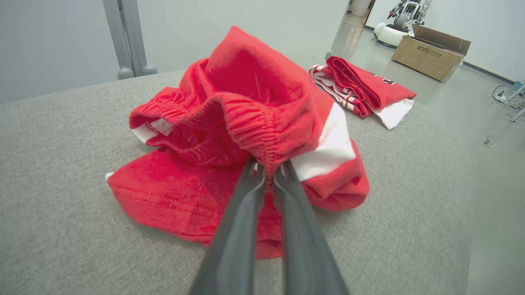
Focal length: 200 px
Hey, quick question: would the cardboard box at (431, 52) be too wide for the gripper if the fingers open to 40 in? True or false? False.
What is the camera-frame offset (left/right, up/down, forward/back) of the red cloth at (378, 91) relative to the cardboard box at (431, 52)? 60.1 in left; 32.1 in down; 64.1 in back.
